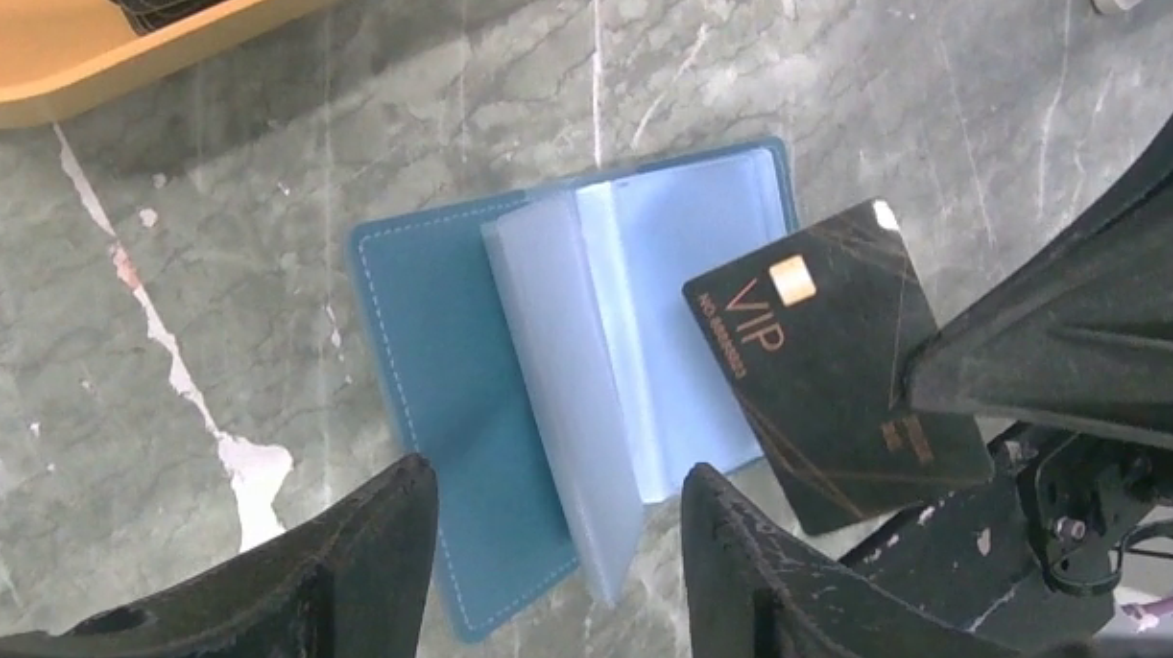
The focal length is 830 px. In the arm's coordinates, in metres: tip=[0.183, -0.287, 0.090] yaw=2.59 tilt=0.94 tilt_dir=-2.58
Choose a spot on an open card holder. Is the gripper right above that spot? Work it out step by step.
Open card holder: pixel (442, 334)
Spot straight below the gripper: (412, 423)
Error right in the image ≈ 0.008 m
Error up in the image ≈ 0.023 m
Image right, in the arm's axes = (cos(yaw), sin(yaw)) = (cos(2.59), sin(2.59)) = (-0.852, 0.524)
Image up, in the arm's axes = (-sin(yaw), cos(yaw)) = (-0.524, -0.852)
Move = error right * image right + error up * image up = 0.008 * (-0.852, 0.524) + 0.023 * (-0.524, -0.852) = (-0.019, -0.015) m
New position = tip + move = (0.183, -0.287) + (-0.019, -0.015) = (0.164, -0.302) m
Distance to move = sqrt((-0.019)^2 + (-0.015)^2) = 0.024 m
Lined up (within 0.02 m)? 0.024 >= 0.02, so no
